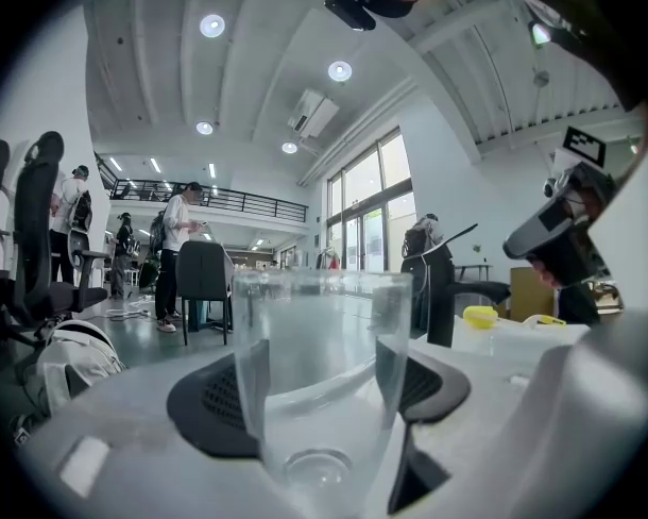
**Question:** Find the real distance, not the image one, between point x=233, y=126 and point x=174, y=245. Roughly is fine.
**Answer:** 19 feet.

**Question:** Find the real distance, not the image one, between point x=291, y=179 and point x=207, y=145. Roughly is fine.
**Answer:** 12 feet.

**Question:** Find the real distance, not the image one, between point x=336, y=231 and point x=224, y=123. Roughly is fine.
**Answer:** 19 feet.

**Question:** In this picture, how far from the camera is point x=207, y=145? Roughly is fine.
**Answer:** 15 feet.

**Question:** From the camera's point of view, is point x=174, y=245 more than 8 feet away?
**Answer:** No.

